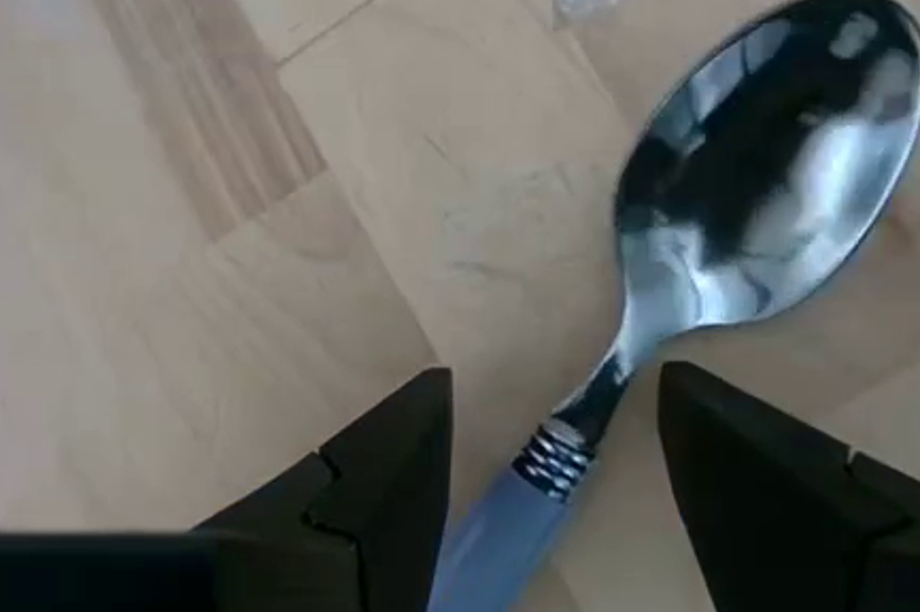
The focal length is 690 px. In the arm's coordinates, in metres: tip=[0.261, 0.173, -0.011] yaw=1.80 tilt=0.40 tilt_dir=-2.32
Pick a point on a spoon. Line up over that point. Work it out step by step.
Spoon: at (765, 166)
Where the gripper would land: (551, 388)
Offset right in the image ≈ 0.030 m
Offset up in the image ≈ 0.033 m
Image right, in the arm's axes = (cos(yaw), sin(yaw)) = (cos(1.80), sin(1.80)) = (-0.227, 0.974)
Image up, in the arm's axes = (-sin(yaw), cos(yaw)) = (-0.974, -0.227)
Move = offset right × image right + offset up × image up = 0.030 × (-0.227, 0.974) + 0.033 × (-0.974, -0.227) = (-0.039, 0.022) m
New position = tip + move = (0.261, 0.173) + (-0.039, 0.022) = (0.222, 0.195) m
Length of the move = √((-0.039)² + 0.022²) = 0.045 m
Lined up before the move (within 0.02 m)? 0.045 ≥ 0.02, so no
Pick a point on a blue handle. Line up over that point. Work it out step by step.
Blue handle: at (496, 547)
Where the gripper would land: (551, 388)
Offset right in the image ≈ -0.007 m
Offset up in the image ≈ -0.023 m
Image right, in the arm's axes = (cos(yaw), sin(yaw)) = (cos(1.80), sin(1.80)) = (-0.227, 0.974)
Image up, in the arm's axes = (-sin(yaw), cos(yaw)) = (-0.974, -0.227)
Move = offset right × image right + offset up × image up = -0.007 × (-0.227, 0.974) + (-0.023) × (-0.974, -0.227) = (0.024, -0.002) m
New position = tip + move = (0.261, 0.173) + (0.024, -0.002) = (0.285, 0.171) m
Length of the move = √(0.024² + (-0.002)²) = 0.024 m
Lined up before the move (within 0.02 m)? 0.024 ≥ 0.02, so no
